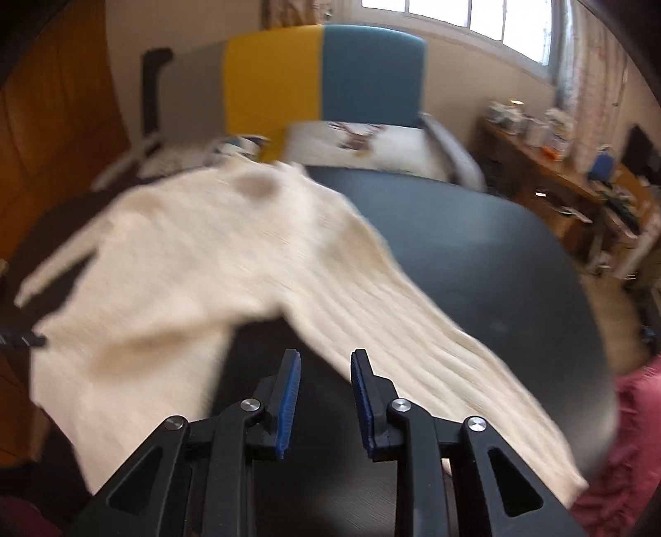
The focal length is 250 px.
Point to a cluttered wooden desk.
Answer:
[548, 181]

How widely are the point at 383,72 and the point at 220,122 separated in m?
0.65

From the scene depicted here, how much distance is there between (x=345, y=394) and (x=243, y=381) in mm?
82

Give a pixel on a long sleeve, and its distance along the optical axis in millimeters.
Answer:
(437, 355), 204 millimeters

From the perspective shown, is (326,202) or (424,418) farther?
(326,202)

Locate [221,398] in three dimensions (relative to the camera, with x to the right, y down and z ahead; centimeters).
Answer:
(-8.2, 8.8, 17.4)

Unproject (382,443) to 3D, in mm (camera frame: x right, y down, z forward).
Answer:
(17, 48, 66)

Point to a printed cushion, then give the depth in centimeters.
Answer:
(355,142), 65.5 centimeters

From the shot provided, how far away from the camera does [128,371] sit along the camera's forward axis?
7.09 inches

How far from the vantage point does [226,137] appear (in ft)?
2.52

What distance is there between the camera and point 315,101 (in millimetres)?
723

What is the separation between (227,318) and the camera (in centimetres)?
21.8

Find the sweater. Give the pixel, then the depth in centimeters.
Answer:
(177, 264), 25.8 centimeters

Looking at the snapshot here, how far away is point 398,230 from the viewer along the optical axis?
1.037ft

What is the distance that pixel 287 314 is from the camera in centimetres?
22.4

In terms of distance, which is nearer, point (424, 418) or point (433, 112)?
point (424, 418)

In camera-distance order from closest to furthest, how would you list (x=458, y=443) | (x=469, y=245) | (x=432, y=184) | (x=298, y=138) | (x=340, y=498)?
(x=458, y=443)
(x=340, y=498)
(x=469, y=245)
(x=432, y=184)
(x=298, y=138)

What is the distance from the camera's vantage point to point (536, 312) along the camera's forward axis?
23.3cm

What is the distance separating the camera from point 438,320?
0.23 meters

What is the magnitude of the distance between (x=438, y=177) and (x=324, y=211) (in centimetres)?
50.0

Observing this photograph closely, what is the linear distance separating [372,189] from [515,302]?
0.884 feet
